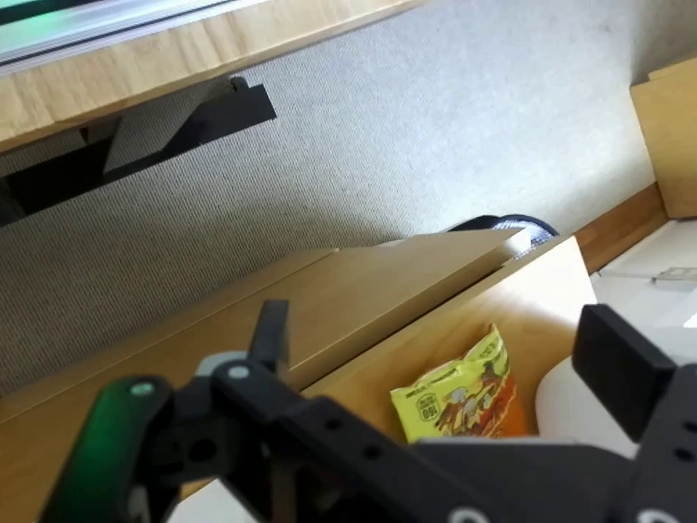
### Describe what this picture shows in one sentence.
A black gripper hovers over an open wooden drawer containing a colourful snack-style packet and a white object, with a grey carpeted floor and a wooden tabletop edge beyond.

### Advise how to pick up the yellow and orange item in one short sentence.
Pinch it gently by an edge so that its contents aren't crushed.

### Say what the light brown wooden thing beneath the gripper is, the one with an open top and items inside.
It looks like an open drawer.

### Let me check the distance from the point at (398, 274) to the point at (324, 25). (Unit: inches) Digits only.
10.3

